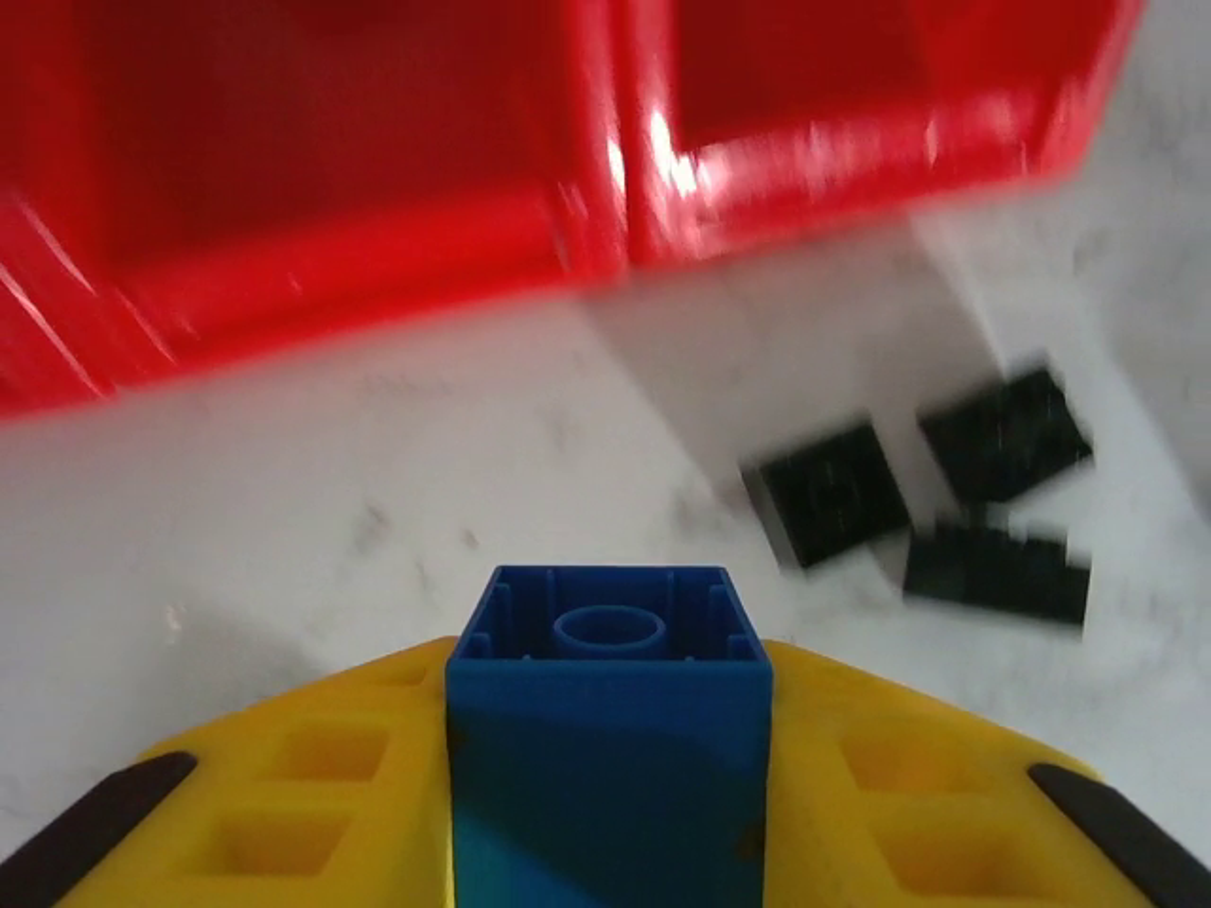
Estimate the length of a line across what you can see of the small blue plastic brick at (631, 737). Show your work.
Real span ≈ 3.2 cm
Edge pixels: (449, 737), (769, 737)
Span in the image = 769 - 449 = 320 px
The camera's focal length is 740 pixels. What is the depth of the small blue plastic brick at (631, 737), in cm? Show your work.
Depth = focal length * real span / span in the image = 740 * 3.2 / 320 = 7.4 cm
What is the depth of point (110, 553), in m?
0.189
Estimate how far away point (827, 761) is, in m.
0.064
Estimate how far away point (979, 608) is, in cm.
17.7
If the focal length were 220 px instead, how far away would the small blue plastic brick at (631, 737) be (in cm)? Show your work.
Depth = focal length * real span / span in the image = 220 * 3.2 / 320 = 2.2 cm
